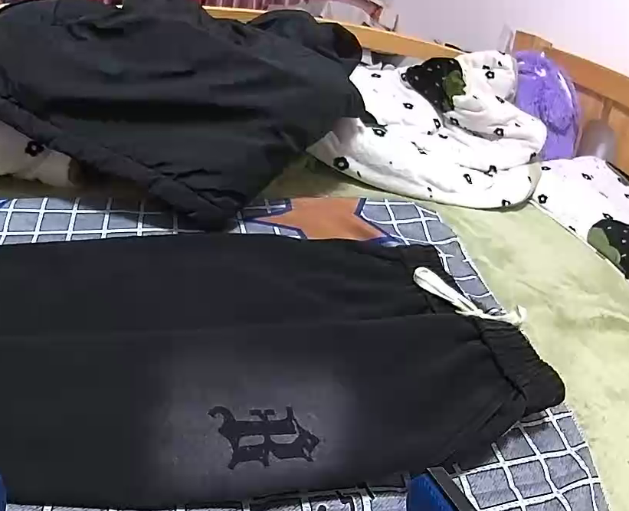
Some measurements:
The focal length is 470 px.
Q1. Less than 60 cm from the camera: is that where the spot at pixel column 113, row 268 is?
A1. yes

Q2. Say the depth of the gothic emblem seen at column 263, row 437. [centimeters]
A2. 28.7

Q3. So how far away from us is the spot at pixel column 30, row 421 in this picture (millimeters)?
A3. 254

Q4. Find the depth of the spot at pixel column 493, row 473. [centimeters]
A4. 31.9

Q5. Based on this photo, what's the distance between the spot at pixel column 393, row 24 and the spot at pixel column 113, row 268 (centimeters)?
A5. 213.4

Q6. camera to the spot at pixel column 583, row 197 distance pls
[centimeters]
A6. 95.2

